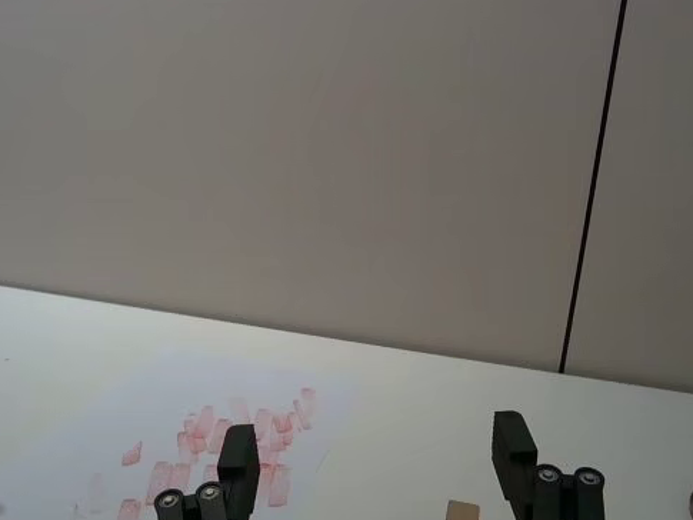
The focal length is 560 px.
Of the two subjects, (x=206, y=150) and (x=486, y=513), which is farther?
(x=206, y=150)

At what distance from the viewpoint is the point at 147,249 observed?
631mm

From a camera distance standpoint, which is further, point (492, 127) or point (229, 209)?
point (229, 209)

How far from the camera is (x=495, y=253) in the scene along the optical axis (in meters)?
0.505

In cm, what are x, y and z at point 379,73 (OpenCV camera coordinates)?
(2.8, -15.8, 48.7)

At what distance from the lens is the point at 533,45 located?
441 millimetres

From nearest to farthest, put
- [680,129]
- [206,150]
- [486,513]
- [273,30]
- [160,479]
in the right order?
[486,513], [160,479], [680,129], [273,30], [206,150]

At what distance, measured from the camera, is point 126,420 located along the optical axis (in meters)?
0.455

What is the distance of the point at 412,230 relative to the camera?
1.720 feet

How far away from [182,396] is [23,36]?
403mm

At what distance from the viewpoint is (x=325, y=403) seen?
47.6cm

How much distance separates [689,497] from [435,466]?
0.176 meters

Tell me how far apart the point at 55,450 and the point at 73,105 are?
14.02 inches

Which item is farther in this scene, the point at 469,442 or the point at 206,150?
the point at 206,150

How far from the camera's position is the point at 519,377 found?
0.509 metres

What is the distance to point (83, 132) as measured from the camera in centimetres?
60.5

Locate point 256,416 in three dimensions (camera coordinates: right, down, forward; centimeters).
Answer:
(-7.4, 12.9, 46.0)

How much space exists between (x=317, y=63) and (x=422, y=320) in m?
0.257

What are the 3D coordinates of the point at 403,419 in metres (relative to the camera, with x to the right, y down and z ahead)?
(0.047, 0.132, 0.457)

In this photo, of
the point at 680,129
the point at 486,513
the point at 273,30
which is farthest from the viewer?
the point at 273,30

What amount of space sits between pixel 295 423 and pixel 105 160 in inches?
14.12

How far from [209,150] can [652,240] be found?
0.413 meters

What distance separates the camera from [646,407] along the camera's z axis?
463mm
